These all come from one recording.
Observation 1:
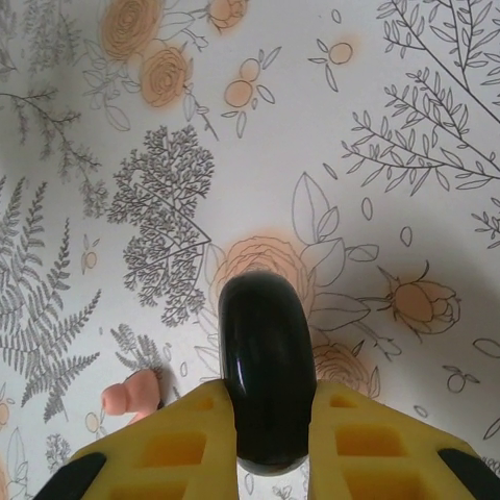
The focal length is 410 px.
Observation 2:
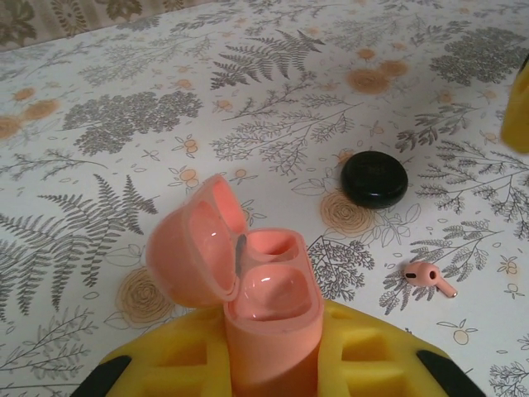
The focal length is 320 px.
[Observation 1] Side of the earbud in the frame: left.
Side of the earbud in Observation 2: right.
